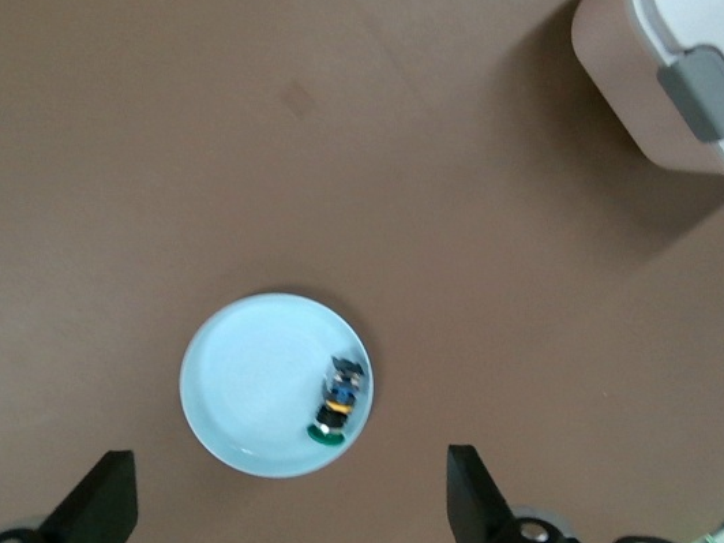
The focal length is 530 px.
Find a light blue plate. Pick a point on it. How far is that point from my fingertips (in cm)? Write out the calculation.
Where the fingertips would meet: pixel (295, 458), depth ~ 16.4 cm
Light blue plate: pixel (257, 364), depth ~ 52.2 cm
Ahead = object depth - fingertip depth = 52.2 - 16.4 = 35.8 cm
Right of the fingertips ~ -6.1 cm
Down from the fingertips ~ 4.3 cm
Distance = sqrt(ahead**2 + right**2 + down**2) = sqrt(35.8**2 + (-6.1)**2 + 4.3**2) = 36.6 cm
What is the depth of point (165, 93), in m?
0.482
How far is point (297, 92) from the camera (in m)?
0.488
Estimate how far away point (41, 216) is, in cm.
49.2
